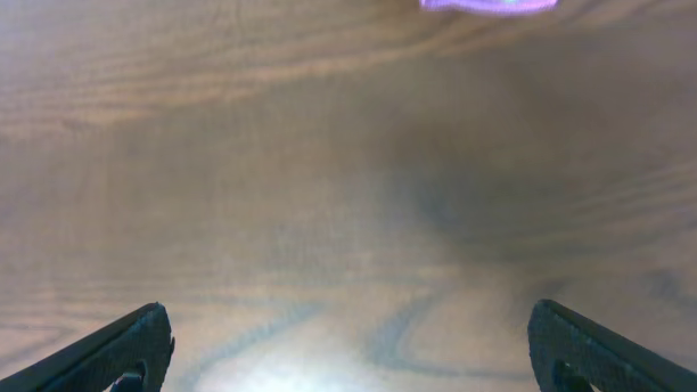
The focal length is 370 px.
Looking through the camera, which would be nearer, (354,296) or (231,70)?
(354,296)

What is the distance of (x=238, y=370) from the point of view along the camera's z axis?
0.25m

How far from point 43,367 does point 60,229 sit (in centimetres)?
31.0

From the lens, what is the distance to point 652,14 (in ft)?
0.88

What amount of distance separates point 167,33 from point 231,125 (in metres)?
0.13

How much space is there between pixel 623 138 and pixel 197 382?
33.1 cm

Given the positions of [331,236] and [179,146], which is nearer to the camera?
[331,236]

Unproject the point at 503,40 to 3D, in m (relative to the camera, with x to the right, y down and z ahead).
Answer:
(0.119, -0.119, 0.284)

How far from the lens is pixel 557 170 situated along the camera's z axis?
248 mm

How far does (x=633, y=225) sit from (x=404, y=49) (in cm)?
20.1

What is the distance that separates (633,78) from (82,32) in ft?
1.63

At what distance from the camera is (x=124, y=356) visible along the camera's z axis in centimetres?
7.8

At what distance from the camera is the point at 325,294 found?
9.93 inches

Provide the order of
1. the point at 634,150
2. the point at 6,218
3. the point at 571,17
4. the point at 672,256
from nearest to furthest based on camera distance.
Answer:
the point at 672,256, the point at 634,150, the point at 571,17, the point at 6,218

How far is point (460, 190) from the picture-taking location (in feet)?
0.84

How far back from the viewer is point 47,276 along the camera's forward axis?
0.30 metres

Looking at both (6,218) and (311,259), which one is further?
(6,218)

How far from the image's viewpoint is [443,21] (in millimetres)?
299

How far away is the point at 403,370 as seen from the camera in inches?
9.01

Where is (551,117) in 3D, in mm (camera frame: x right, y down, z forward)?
(142, -55, 260)

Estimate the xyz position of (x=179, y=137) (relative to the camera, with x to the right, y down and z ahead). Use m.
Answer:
(-0.145, -0.050, 0.314)

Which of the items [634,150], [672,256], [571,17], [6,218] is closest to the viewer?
[672,256]

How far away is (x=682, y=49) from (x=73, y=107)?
502 millimetres
